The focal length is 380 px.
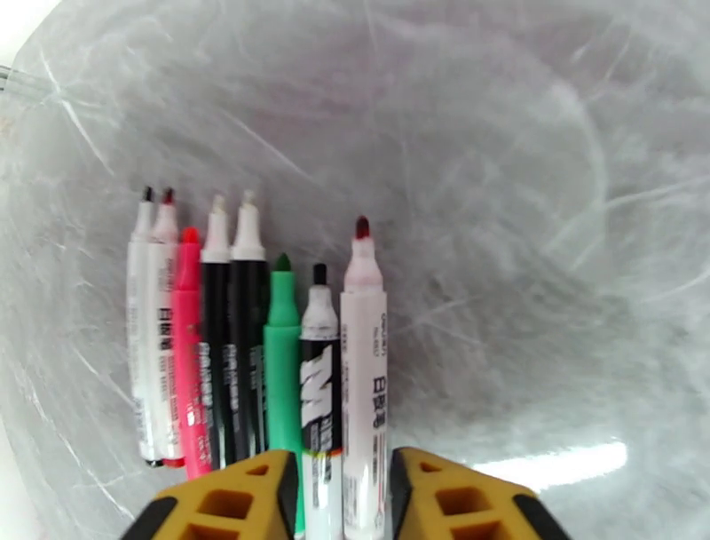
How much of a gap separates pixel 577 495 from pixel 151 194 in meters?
0.232

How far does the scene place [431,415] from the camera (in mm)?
128

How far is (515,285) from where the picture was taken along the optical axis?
0.391 feet

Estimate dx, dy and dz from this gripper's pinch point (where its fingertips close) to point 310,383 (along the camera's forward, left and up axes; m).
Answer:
(0.035, 0.015, 0.013)

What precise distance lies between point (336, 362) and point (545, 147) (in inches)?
4.22

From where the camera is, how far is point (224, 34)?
15.1 centimetres

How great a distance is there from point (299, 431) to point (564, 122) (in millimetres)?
152

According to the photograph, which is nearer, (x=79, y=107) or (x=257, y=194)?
(x=257, y=194)

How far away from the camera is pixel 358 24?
13.1 centimetres

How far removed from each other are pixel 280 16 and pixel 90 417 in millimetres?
262

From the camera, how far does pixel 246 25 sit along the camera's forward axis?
147 millimetres

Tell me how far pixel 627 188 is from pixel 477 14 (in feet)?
0.303

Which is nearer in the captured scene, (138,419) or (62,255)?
(138,419)

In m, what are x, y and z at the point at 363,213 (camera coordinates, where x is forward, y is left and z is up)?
(0.133, -0.006, 0.024)

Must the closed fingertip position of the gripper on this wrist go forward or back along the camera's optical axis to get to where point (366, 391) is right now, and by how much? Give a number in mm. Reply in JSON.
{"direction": "forward", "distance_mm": 29}

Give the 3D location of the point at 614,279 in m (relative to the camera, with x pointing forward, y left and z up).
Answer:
(0.108, -0.096, 0.001)

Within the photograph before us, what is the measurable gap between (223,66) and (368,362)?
150 mm

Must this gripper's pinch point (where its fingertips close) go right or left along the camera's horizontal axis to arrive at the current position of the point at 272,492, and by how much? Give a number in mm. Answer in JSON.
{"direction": "left", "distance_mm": 18}

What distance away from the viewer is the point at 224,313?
0.445ft

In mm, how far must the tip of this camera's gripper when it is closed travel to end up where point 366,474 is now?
35

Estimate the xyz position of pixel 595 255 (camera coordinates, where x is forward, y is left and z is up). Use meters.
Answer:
(0.110, -0.088, 0.009)

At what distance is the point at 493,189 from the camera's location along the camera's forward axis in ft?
0.395

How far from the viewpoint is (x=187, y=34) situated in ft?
0.518

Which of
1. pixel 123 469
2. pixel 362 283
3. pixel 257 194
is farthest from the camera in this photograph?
pixel 123 469

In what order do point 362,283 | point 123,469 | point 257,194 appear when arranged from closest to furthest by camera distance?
point 362,283 < point 257,194 < point 123,469

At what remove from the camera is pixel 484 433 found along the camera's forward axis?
0.402 ft

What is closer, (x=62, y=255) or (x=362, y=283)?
(x=362, y=283)
